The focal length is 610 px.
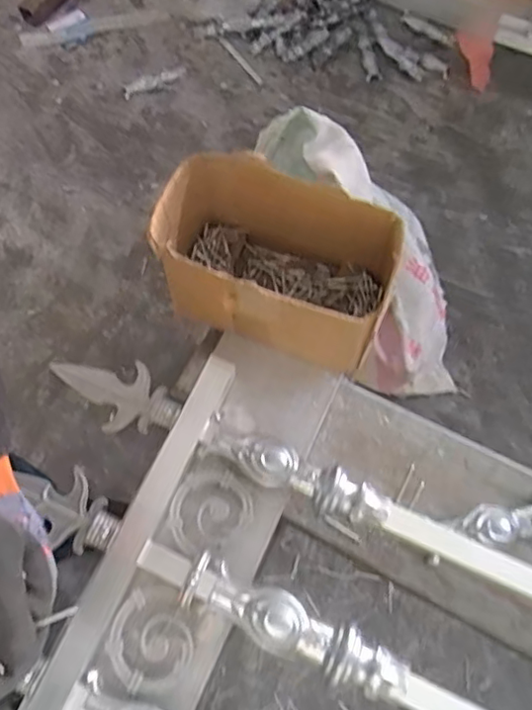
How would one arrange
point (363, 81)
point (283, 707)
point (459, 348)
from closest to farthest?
point (283, 707), point (459, 348), point (363, 81)

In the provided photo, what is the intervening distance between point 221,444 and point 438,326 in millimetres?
788

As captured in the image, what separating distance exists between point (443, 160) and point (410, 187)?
0.508ft

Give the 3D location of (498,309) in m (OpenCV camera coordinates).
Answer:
(0.555, -0.111, 1.461)

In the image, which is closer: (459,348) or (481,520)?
(481,520)

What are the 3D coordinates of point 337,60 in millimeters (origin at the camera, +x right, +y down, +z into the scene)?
(209, -858, 1732)

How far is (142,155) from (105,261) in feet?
1.13

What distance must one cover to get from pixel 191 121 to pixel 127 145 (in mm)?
197

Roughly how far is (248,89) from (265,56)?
0.17 m

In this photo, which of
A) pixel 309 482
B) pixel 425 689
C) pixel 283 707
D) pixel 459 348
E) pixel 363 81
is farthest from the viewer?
pixel 363 81

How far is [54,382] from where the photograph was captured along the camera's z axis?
1.37 metres

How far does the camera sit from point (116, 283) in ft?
4.84

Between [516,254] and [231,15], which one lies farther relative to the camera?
[231,15]

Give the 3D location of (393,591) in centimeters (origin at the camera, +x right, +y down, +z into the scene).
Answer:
(24.9, 46.3, 123.2)

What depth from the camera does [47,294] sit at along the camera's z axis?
57.34 inches

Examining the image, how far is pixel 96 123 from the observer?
167.7 cm

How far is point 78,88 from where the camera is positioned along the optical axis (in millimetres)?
1698

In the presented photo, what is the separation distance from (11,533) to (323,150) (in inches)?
35.38

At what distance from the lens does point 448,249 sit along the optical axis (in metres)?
1.51

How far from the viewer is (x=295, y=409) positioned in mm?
698

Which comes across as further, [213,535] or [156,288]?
[156,288]

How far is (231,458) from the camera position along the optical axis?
639 mm

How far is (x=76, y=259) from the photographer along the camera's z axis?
1.50 m
